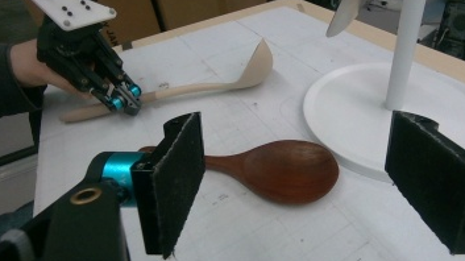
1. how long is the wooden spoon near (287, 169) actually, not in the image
11.4 centimetres
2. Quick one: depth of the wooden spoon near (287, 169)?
27.6 centimetres
